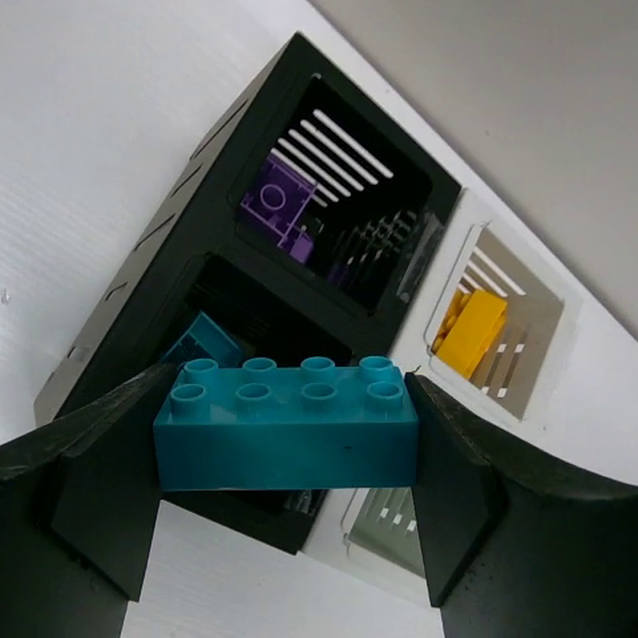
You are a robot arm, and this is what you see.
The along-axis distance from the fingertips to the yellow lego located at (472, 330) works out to 10.4 cm.
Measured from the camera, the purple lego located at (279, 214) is 26.1 cm away.
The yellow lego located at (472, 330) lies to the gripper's right.
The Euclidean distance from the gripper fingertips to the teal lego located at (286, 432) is 2.8 cm.
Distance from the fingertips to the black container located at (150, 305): 6.4 cm.
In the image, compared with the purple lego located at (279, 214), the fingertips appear lower.
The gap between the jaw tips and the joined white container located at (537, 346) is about 19.3 cm.
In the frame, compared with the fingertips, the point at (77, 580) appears lower.
